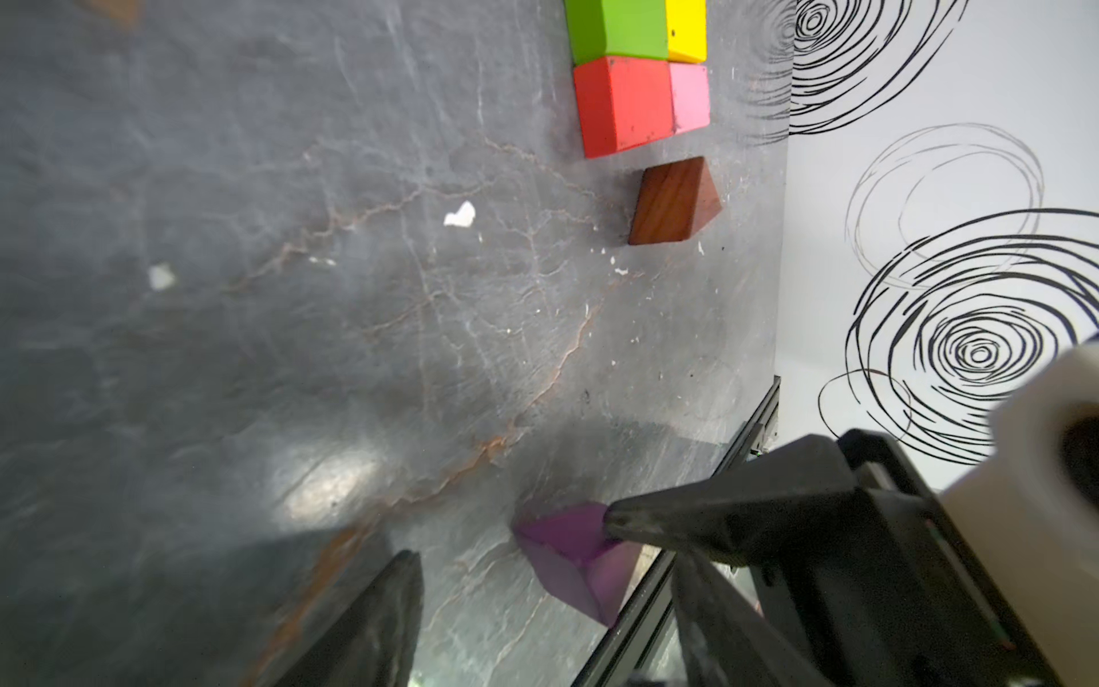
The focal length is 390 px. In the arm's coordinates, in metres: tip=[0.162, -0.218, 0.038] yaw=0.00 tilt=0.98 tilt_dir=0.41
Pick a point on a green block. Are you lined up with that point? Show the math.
Green block: at (612, 27)
Spot straight below the gripper: (459, 520)
Gap right in the picture ≈ 0.063 m
Gap up in the picture ≈ 0.150 m
Picture right, in the arm's axes = (cos(yaw), sin(yaw)) = (cos(0.00), sin(0.00)) = (1.000, 0.000)
Picture up, in the arm's axes = (-sin(yaw), cos(yaw)) = (0.000, 1.000)
Move = gap right × picture right + gap up × picture up = 0.063 × (1.000, 0.000) + 0.150 × (0.000, 1.000) = (0.063, 0.150) m
Target = tip + move = (0.162, -0.218) + (0.063, 0.150) = (0.225, -0.068) m
Length of the move = √(0.063² + 0.150²) = 0.163 m
Lined up (within 0.02 m)? 0.163 ≥ 0.02, so no
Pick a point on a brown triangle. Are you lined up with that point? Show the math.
Brown triangle: at (677, 201)
Spot straight below the gripper: (459, 520)
Gap right in the picture ≈ 0.115 m
Gap up in the picture ≈ 0.102 m
Picture right, in the arm's axes = (cos(yaw), sin(yaw)) = (cos(0.00), sin(0.00)) = (1.000, 0.000)
Picture up, in the arm's axes = (-sin(yaw), cos(yaw)) = (0.000, 1.000)
Move = gap right × picture right + gap up × picture up = 0.115 × (1.000, 0.000) + 0.102 × (0.000, 1.000) = (0.115, 0.102) m
Target = tip + move = (0.162, -0.218) + (0.115, 0.102) = (0.277, -0.116) m
Length of the move = √(0.115² + 0.102²) = 0.154 m
Lined up (within 0.02 m)? 0.154 ≥ 0.02, so no
